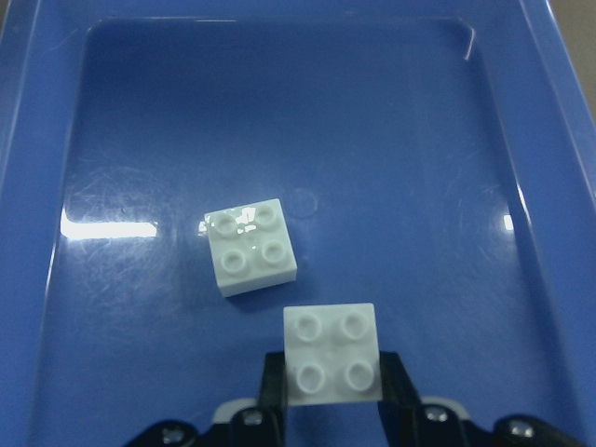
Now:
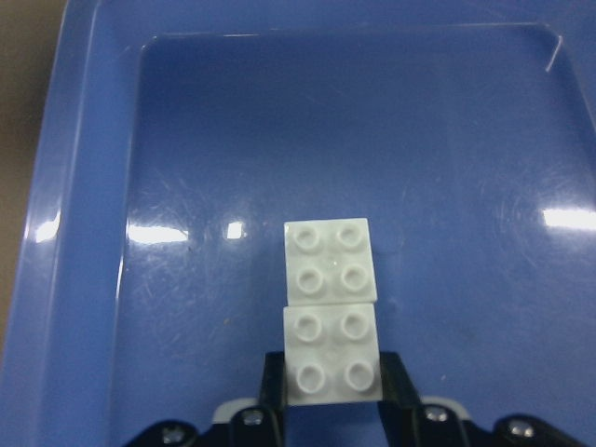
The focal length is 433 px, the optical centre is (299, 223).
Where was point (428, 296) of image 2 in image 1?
[336, 255]
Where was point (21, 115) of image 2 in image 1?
out of view
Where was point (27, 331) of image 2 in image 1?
out of view
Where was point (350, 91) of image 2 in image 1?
[279, 74]
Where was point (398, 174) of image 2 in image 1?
[317, 148]
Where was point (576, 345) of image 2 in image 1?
[466, 299]
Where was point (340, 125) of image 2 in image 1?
[267, 104]
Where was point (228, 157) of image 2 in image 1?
[162, 131]
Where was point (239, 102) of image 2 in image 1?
[176, 82]
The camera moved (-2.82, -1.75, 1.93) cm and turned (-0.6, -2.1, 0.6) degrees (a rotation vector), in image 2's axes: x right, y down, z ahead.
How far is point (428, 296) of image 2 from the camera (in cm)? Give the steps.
In image 1: (336, 255)
Lens distortion: small
Corrected for the turn = (336, 255) rotated by (0.6, 2.1, -0.6) degrees = (352, 250)
Disparity in x = 352 - 428 = -76 px
Pixels from centre = 352 - 299 = 53 px
Depth = (focal length * move right - pixels from centre * move ahead) / disparity = (433 * (-2.82) - 53 * 1.93) / (-76) = (-1221.06 - 102.29) / (-76) = -1323.35 / (-76) = 17.4 cm
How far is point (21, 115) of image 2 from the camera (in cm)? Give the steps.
In image 1: out of view, so can't triangulate
Depth by eye: about 20.6 cm
